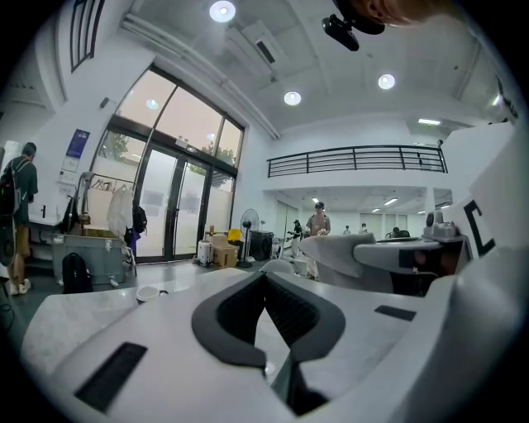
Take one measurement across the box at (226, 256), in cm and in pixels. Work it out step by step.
Actual size ~ 54.4 cm
Opposite edges: (213, 256), (237, 256)
Apparent size = 237 - 213 = 24 px
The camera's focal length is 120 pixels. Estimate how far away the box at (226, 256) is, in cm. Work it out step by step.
Distance from the camera = focal length * actual size / apparent size = 120 * 54.4 / 24 = 272.0 cm
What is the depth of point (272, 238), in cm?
378.5
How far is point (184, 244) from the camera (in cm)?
257.3
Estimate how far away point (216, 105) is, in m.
3.00
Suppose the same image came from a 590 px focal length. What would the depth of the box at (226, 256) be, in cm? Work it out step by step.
Distance from the camera = focal length * actual size / apparent size = 590 * 54.4 / 24 = 1337.3 cm
